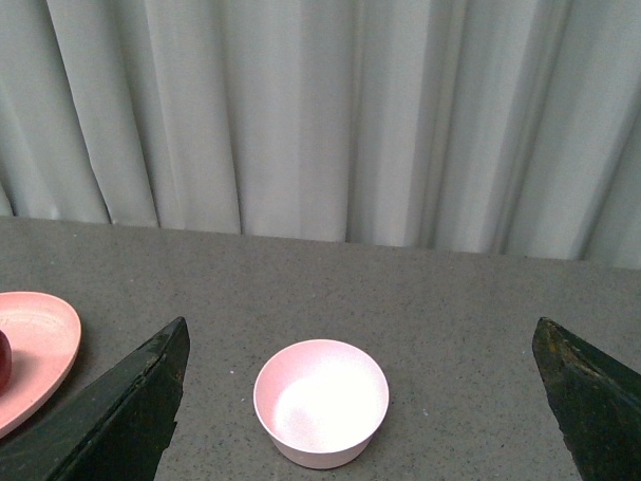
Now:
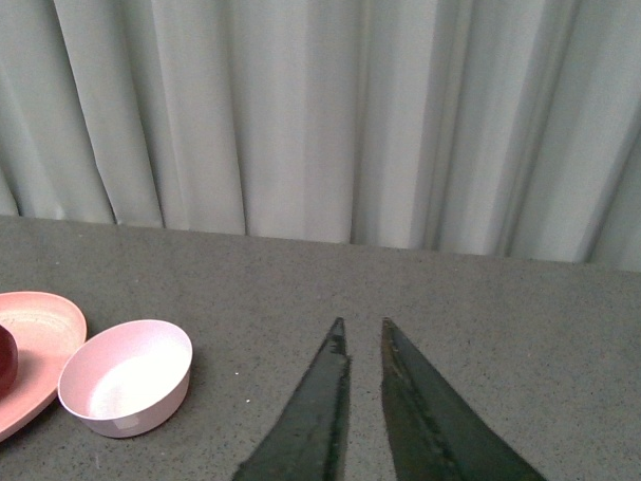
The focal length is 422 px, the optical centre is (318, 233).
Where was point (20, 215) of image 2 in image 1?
[14, 215]
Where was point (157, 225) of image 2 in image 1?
[152, 225]
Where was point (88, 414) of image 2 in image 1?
hidden
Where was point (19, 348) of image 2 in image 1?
[13, 348]
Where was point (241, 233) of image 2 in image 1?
[236, 232]
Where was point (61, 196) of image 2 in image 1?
[56, 195]
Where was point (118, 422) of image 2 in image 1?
hidden
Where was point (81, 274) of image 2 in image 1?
[76, 274]
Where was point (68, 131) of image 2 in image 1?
[61, 131]
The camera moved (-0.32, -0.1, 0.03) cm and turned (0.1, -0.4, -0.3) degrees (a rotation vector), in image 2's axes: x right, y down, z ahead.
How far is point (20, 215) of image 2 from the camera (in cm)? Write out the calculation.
Same point in image 1: (14, 215)
Lens distortion: small
Corrected for the turn = (14, 215) rotated by (-0.1, 0.4, 0.3) degrees = (19, 214)
Shift in x = 19 − 20 = -1 px, too small to triangulate
Depth by eye ≈ 75.9 cm
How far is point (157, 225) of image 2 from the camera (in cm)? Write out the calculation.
Same point in image 1: (152, 225)
Lens distortion: small
Corrected for the turn = (152, 225) rotated by (-0.1, 0.4, 0.3) degrees = (155, 225)
Shift in x = 155 − 157 = -2 px, too small to triangulate
Depth by eye ≈ 72.1 cm
